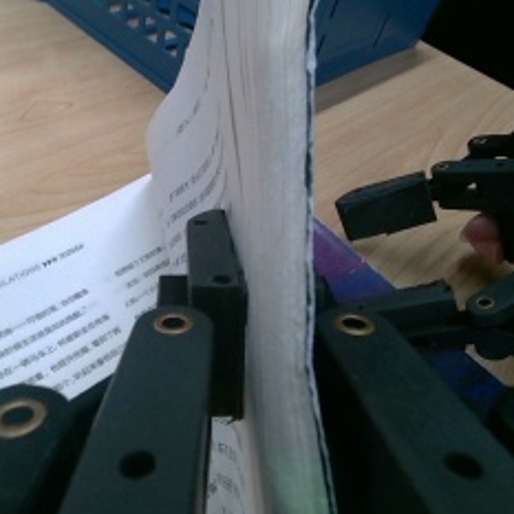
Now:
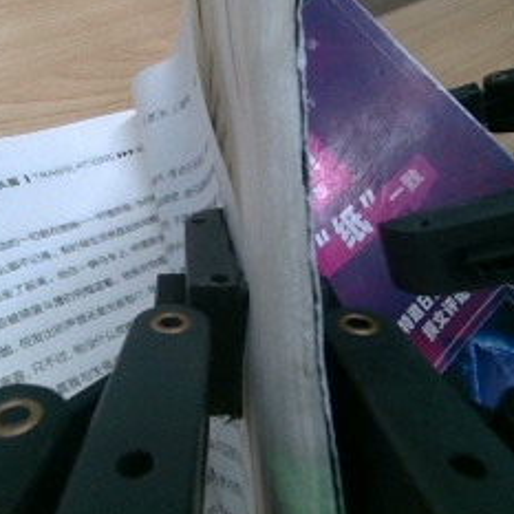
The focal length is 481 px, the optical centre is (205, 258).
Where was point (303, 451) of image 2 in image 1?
moved
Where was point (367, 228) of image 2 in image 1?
hidden
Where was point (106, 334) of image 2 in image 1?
hidden
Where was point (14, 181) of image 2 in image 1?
out of view
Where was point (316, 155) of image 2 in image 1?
hidden
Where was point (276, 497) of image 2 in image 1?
on the gripper
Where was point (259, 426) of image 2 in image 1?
on the gripper
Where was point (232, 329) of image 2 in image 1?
on the gripper
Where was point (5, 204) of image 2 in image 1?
out of view
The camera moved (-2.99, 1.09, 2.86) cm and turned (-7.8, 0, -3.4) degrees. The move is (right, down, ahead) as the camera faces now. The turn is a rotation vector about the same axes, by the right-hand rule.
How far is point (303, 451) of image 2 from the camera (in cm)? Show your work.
In image 1: it moved, so can't triangulate
Depth by eye ≈ 6.8 cm
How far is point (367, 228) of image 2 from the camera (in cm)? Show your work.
In image 1: hidden, so can't triangulate
Depth by eye ≈ 15.5 cm
